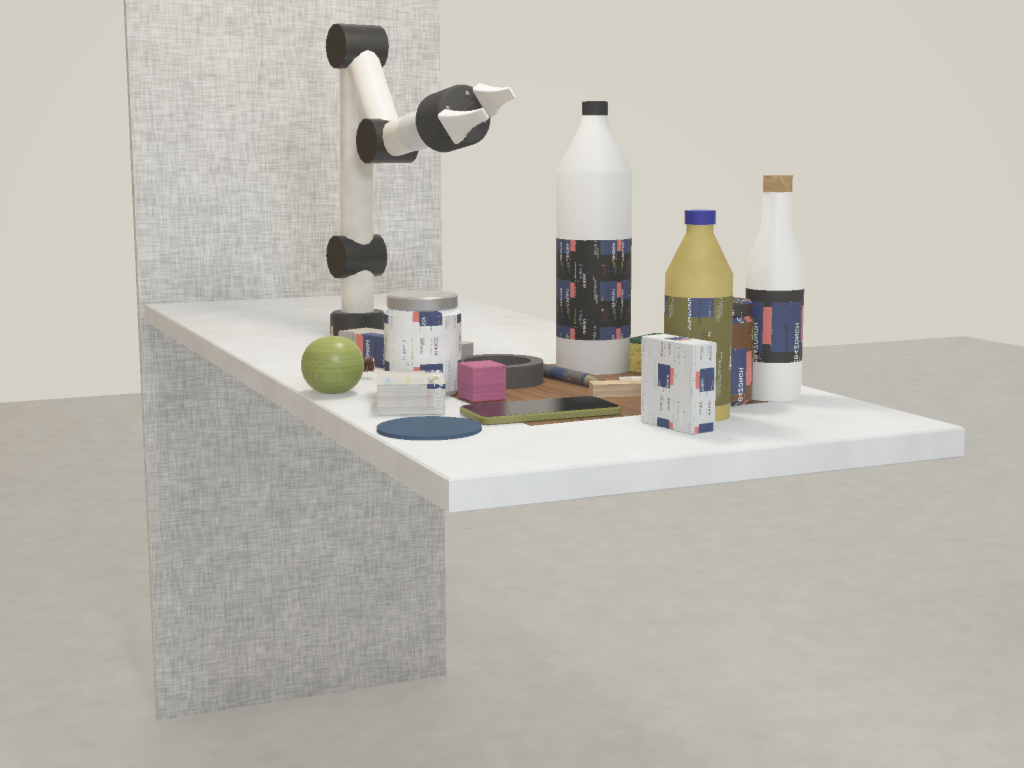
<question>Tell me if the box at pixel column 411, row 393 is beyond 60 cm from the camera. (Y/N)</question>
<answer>Y.</answer>
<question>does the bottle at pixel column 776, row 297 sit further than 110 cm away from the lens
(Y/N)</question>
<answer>Y.</answer>
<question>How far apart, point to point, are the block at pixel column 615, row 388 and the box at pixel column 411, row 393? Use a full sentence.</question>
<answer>The actual distance between the block at pixel column 615, row 388 and the box at pixel column 411, row 393 is close to 23 cm.</answer>
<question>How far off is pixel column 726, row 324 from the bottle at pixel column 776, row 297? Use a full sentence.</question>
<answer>From the bottle at pixel column 776, row 297 to pixel column 726, row 324 it is 12 cm.</answer>
